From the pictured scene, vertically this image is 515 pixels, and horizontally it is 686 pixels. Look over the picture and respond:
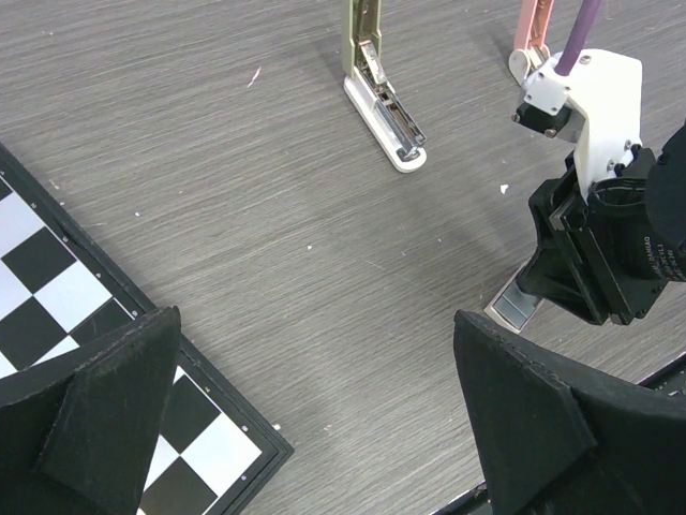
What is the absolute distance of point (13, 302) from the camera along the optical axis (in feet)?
0.953

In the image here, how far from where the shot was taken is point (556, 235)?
279mm

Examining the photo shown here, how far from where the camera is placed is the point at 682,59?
50.6 centimetres

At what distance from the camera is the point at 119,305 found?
302 mm

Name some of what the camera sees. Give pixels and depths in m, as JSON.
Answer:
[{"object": "stapler", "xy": [384, 102], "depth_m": 0.387}]

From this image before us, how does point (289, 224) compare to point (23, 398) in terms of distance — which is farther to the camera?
point (289, 224)

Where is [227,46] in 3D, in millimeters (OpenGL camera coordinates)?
(-103, 188, -408)

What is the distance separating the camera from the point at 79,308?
297 millimetres

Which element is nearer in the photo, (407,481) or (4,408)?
(4,408)

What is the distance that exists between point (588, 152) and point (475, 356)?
0.538ft

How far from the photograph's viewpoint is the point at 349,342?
345 millimetres

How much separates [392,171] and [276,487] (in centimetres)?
26.0

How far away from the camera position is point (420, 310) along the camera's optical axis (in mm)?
363

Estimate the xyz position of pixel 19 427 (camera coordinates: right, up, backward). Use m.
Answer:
(-0.049, -0.026, -0.068)

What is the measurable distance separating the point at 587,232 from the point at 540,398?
0.189m

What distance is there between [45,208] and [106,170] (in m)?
0.057

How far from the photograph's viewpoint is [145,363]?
0.382 ft

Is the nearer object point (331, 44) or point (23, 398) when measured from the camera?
point (23, 398)
